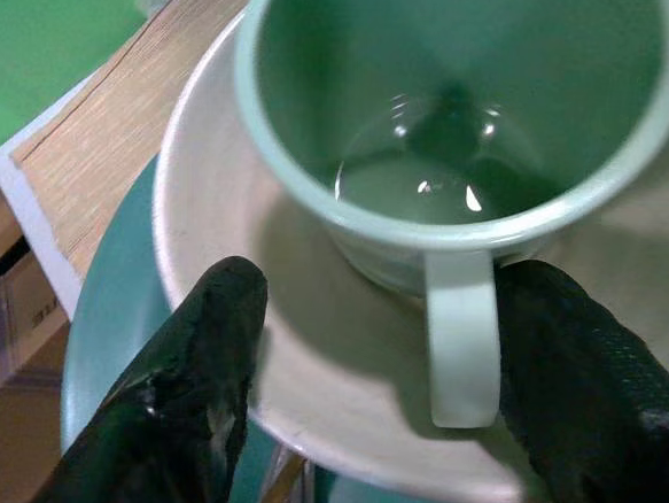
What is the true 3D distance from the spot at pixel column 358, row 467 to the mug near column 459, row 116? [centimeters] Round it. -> Just about 10 cm.
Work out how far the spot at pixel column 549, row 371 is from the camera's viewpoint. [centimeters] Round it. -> Looks like 7 cm.
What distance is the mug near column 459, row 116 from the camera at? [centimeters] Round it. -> 14 cm, roughly.
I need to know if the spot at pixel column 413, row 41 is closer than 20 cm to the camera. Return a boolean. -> true
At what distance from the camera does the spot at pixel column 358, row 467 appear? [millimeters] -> The depth is 86 mm.
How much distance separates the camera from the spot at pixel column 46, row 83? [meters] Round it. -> About 0.26 m.
